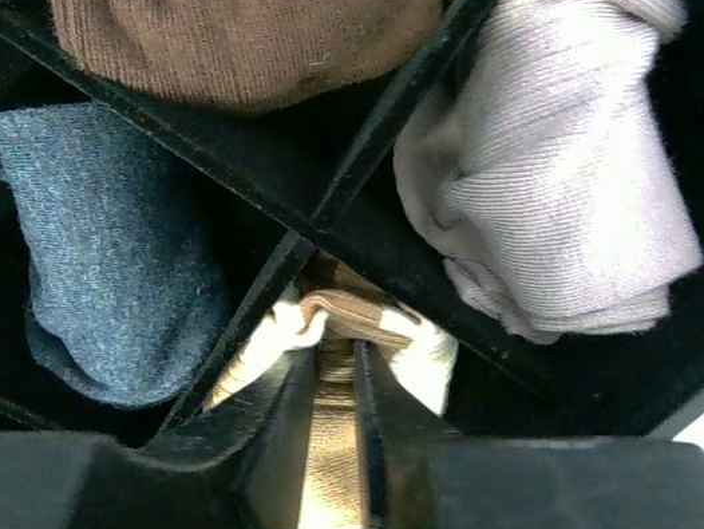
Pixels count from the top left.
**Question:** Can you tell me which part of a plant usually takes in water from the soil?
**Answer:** A plant usually takes in water from the soil through its roots.

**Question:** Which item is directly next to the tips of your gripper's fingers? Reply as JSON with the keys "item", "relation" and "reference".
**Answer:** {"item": "brown-and-cream sock", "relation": "next to", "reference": "gripper fingertips"}

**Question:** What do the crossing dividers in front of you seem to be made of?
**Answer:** Soft, felt-like fabric

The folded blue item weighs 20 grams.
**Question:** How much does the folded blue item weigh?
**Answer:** The folded blue item weighs 20 grams.

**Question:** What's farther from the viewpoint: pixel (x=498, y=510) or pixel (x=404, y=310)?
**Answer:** Pixel (x=404, y=310).

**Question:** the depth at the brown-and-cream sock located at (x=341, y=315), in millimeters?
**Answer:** 126 mm.

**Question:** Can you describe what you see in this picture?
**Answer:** Folded cloth items that look like socks, in brown, blue, pale pinkish-grey and brown-and-cream, sit in the compartments of a black divided organizer, with dark gripper fingers reaching in from the bottom.

